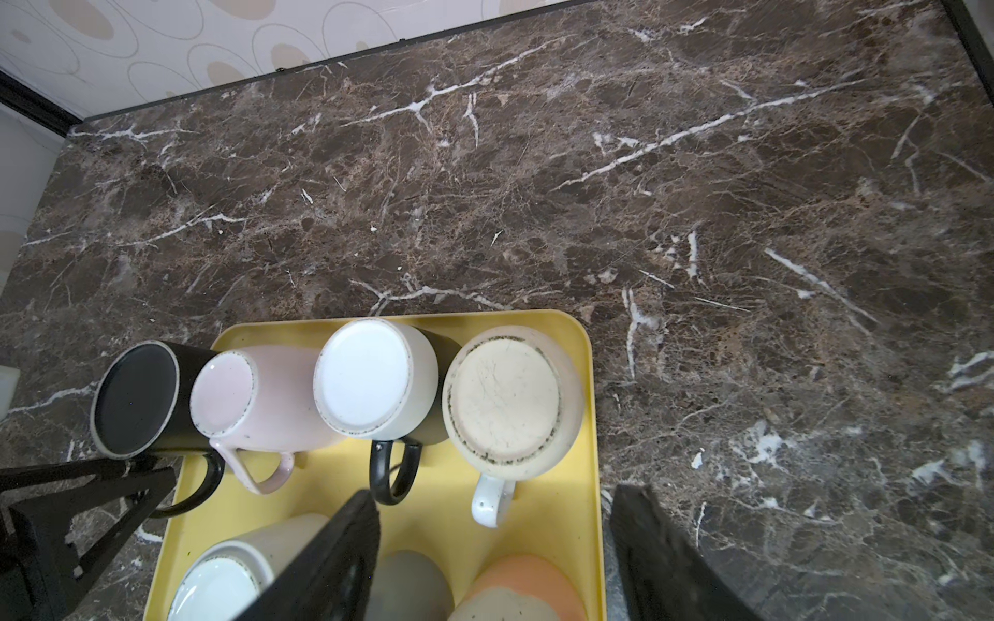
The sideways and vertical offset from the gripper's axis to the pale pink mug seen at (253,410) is 15.5 cm to the left and 6.9 cm down.
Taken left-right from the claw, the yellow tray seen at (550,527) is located 4.2 cm to the right.
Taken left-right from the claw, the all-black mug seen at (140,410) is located 25.5 cm to the left.
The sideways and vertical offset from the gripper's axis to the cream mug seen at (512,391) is 1.1 cm to the right and 4.1 cm down.
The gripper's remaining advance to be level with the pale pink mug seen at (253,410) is 11.2 cm.
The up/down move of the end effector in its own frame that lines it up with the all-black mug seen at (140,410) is 8.7 cm down.
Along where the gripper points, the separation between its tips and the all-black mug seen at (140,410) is 13.3 cm.
